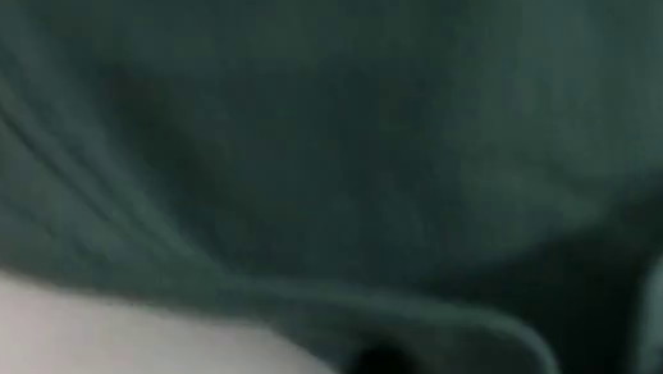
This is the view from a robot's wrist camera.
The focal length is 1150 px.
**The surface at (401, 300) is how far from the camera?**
about 12.7 centimeters

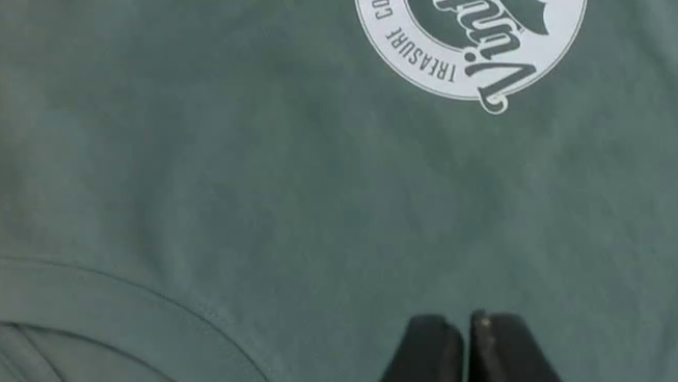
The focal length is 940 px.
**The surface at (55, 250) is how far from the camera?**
about 32.9 centimeters

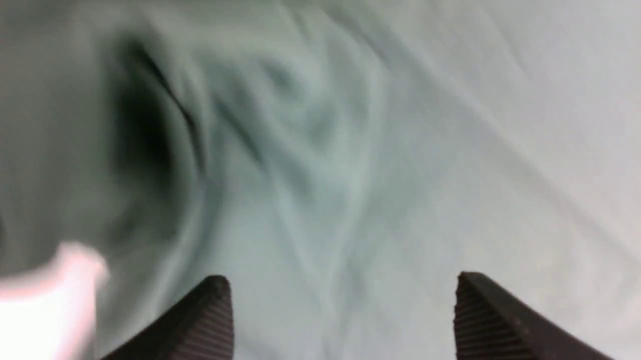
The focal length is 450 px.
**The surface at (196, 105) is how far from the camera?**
about 18.4 centimeters

